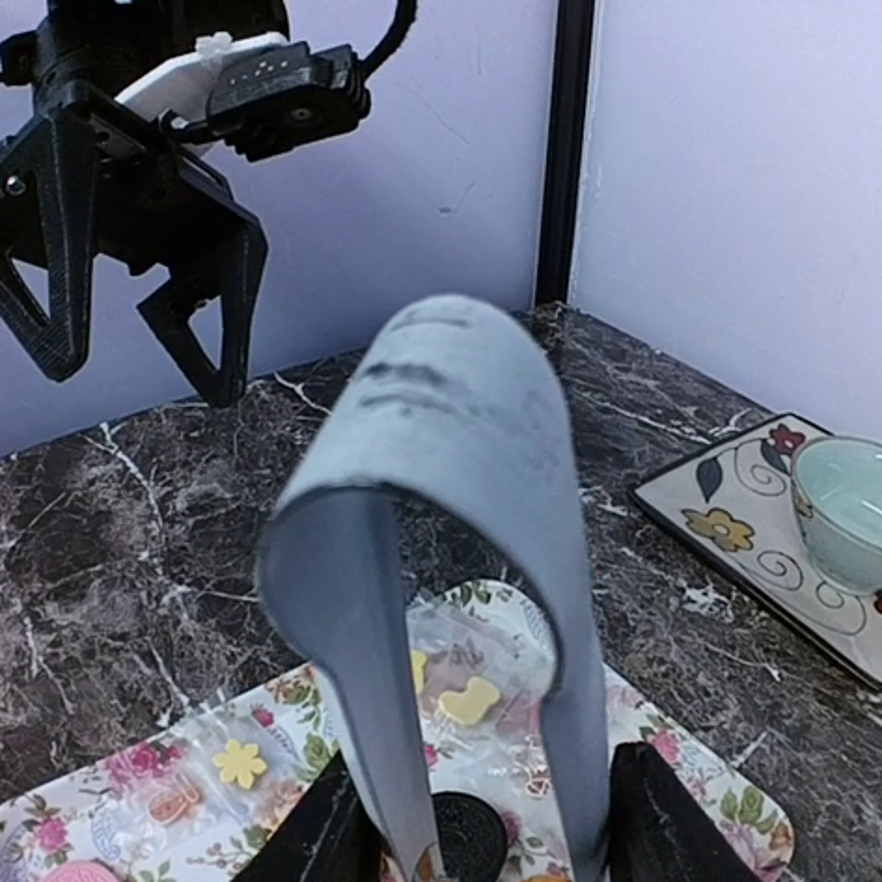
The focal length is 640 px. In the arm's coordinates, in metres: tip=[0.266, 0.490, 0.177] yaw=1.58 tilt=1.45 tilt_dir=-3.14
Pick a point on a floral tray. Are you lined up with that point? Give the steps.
Floral tray: at (56, 825)
Going straight down, the gripper lands: below the picture
Gap right in the picture: about -0.182 m
Gap up in the picture: about 0.028 m
Picture right, in the arm's axes = (cos(yaw), sin(yaw)) = (cos(1.58), sin(1.58)) = (-0.009, 1.000)
Picture up, in the arm's axes = (-sin(yaw), cos(yaw)) = (-1.000, -0.009)
Move = gap right * picture right + gap up * picture up = -0.182 * (-0.009, 1.000) + 0.028 * (-1.000, -0.009) = (-0.026, -0.182) m
New position = tip + move = (0.266, 0.490) + (-0.026, -0.182) = (0.240, 0.308) m
Length of the move = sqrt((-0.026)^2 + (-0.182)^2) = 0.184 m
Lined up (within 0.02 m)? 0.184 >= 0.02, so no
